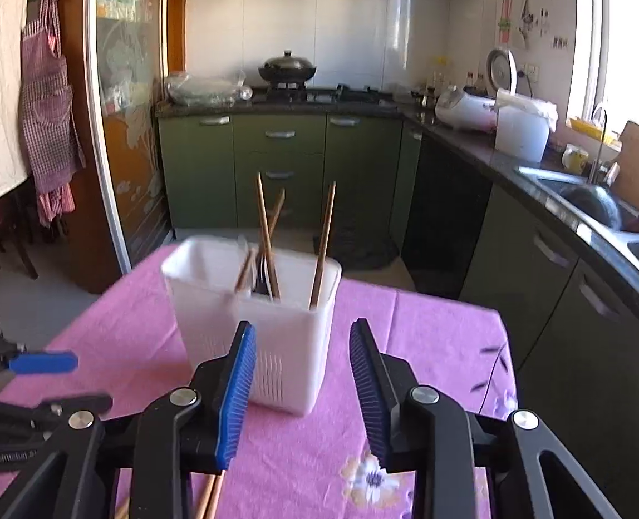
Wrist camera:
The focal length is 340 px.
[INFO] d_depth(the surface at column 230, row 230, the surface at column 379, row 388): 1.8 m
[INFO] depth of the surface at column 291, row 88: 1.7 m
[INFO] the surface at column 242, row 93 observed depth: 1.6 m
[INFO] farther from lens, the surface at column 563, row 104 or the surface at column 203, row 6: the surface at column 203, row 6
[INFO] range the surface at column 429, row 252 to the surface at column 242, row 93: 1.2 m
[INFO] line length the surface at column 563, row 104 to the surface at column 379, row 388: 1.6 m
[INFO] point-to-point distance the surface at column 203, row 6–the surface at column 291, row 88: 0.8 m
